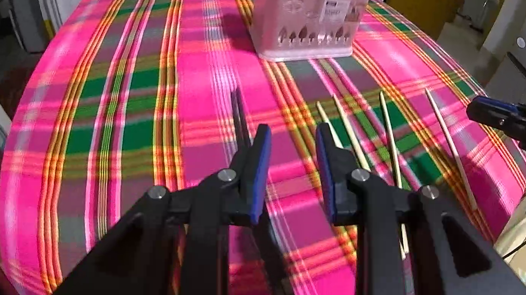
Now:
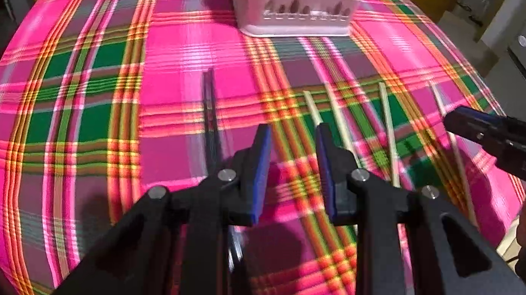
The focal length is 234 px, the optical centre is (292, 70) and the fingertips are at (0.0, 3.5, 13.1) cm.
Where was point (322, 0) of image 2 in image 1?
[326, 26]
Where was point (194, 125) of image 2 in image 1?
[228, 134]
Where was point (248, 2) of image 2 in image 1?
[264, 31]
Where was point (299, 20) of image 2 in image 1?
[308, 44]
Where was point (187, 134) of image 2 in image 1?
[223, 142]
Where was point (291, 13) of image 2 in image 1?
[301, 38]
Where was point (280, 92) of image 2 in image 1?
[296, 105]
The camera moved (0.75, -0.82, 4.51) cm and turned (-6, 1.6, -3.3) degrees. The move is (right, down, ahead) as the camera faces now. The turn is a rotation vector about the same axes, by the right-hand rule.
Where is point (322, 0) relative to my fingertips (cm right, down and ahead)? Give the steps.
Match in image 1: (326, 26)
Lens distortion: small
With the camera's turn undone = (326, 26) rotated by (6, -1.6, 3.3) degrees = (323, 2)
Parallax in y = 2 - 0 = 2 px, too small to triangulate
Depth: about 25.1 cm
Right of the camera: about 3.3 cm
Down from the camera: about -7.8 cm
Offset = (right, down, depth) - fingertips = (3.3, -7.8, 25.1) - (0.0, 3.5, 13.1) = (3.3, -11.3, 12.0) cm
Between the fingers? no
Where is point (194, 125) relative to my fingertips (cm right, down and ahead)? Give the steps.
Match in image 1: (228, 134)
Lens distortion: too large to triangulate
Depth: about 16.7 cm
Right of the camera: about -7.6 cm
Down from the camera: about 4.3 cm
Offset = (right, down, depth) - fingertips = (-7.6, 4.3, 16.7) - (0.0, 3.5, 13.1) = (-7.6, 0.8, 3.6) cm
Between the fingers? no
